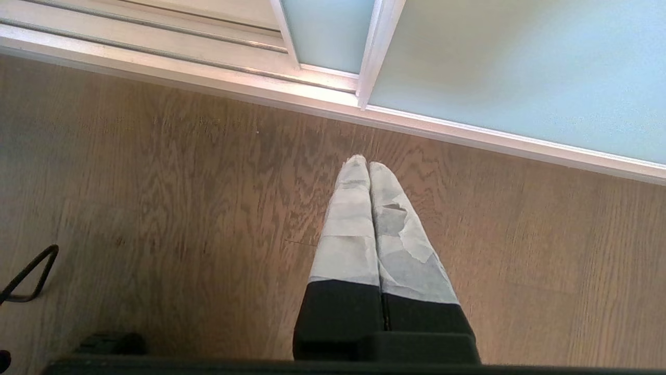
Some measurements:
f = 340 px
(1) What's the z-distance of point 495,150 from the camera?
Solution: The scene depth at point 495,150 is 23.6 inches.
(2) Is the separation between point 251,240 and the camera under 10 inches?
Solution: No
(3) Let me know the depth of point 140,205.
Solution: From the lens, point 140,205 is about 23.1 inches away.
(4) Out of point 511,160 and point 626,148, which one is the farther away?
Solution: Between point 511,160 and point 626,148, the one lying at greater depth is point 511,160.
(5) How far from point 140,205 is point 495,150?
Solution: A string stretched from point 495,150 to point 140,205 would measure 25.3 inches.
